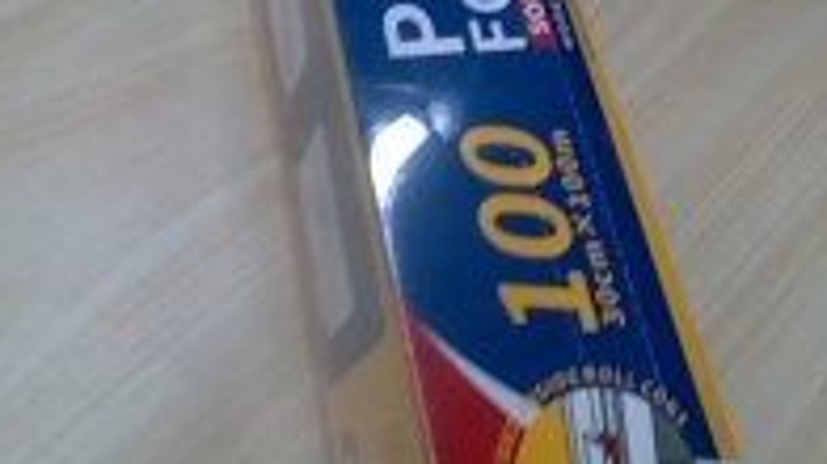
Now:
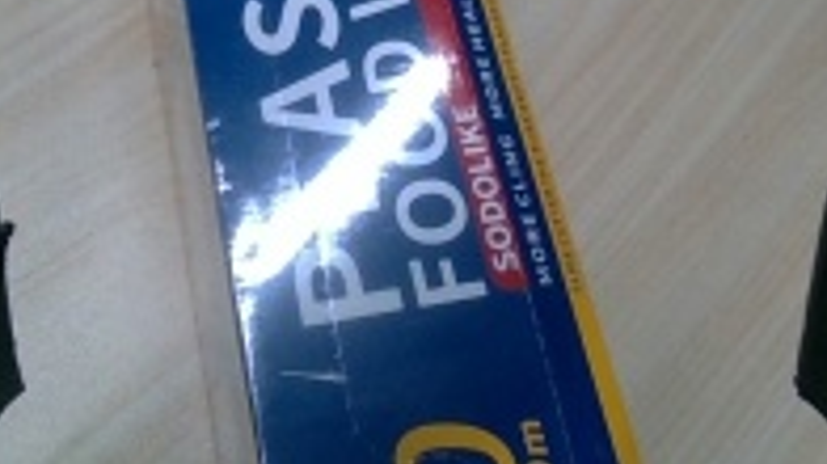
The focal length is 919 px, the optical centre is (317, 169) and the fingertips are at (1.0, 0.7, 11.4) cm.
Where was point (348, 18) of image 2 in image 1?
out of view
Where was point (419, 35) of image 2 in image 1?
out of view
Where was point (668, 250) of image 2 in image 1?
[654, 118]
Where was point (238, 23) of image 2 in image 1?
out of view
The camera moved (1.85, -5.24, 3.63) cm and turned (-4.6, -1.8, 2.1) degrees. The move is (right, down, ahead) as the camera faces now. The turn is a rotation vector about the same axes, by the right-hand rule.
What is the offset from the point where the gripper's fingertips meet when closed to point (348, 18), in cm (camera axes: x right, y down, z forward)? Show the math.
Match in image 1: out of view, so can't triangulate
Depth ~ 13.5 cm
Right of the camera = (x - centre x) * depth / focal length = (348 - 317) * 13.5 / 919 = 0.5 cm
Down from the camera = (y - centre y) * depth / focal length = (18 - 169) * 13.5 / 919 = -2.2 cm
Offset = (right, down, depth) - fingertips = (0.5, -2.2, 13.5) - (1.0, 0.7, 11.4) = (-0.5, -2.9, 2.1) cm
Between the fingers? no
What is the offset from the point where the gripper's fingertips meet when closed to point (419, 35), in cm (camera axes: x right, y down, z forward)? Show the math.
Match in image 1: out of view, so can't triangulate
Depth ~ 13.5 cm
Right of the camera = (x - centre x) * depth / focal length = (419 - 317) * 13.5 / 919 = 1.5 cm
Down from the camera = (y - centre y) * depth / focal length = (35 - 169) * 13.5 / 919 = -2.0 cm
Offset = (right, down, depth) - fingertips = (1.5, -2.0, 13.5) - (1.0, 0.7, 11.4) = (0.5, -2.7, 2.1) cm
Between the fingers? no
